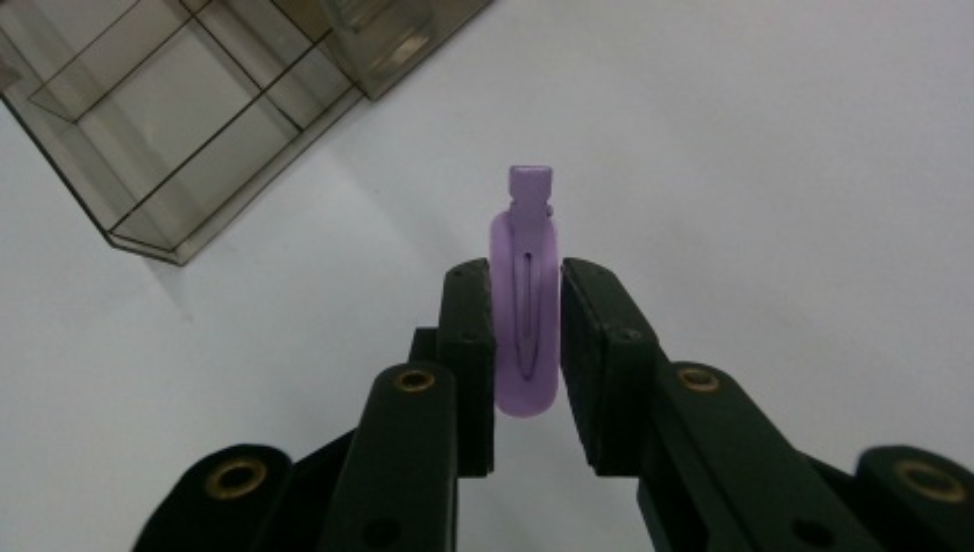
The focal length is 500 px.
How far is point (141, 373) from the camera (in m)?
0.171
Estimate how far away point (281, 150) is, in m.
0.181
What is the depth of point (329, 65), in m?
0.165
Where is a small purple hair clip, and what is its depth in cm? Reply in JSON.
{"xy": [527, 302], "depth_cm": 9.5}
